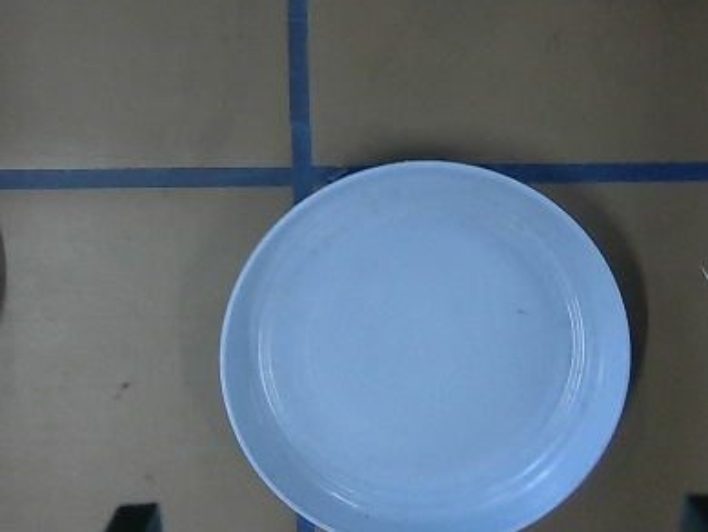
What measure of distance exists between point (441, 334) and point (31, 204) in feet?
0.716

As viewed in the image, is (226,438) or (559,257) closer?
(559,257)

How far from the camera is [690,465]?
0.450 metres

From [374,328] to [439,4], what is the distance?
0.541 ft

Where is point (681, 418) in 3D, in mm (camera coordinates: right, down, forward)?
(170, 79, 445)

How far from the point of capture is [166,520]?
18.19 inches

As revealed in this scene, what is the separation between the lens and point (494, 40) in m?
0.408

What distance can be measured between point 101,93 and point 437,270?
0.190 metres

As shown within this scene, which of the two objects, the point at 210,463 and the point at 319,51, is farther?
the point at 210,463

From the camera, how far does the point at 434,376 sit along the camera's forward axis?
44.0 centimetres

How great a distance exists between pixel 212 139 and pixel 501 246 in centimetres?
15.5

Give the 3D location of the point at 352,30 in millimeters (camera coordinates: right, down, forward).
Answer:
(-1, -115, 408)

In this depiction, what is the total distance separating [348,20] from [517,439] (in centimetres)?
23.0

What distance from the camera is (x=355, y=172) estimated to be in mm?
423

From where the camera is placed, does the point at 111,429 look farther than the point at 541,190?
Yes

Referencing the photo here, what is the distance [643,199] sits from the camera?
42.2 cm

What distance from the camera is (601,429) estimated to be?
0.428 m

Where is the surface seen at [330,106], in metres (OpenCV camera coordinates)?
(-0.012, -0.079, 0.416)

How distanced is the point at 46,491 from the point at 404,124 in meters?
0.271

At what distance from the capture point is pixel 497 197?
411 mm

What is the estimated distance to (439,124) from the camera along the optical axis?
16.41 inches
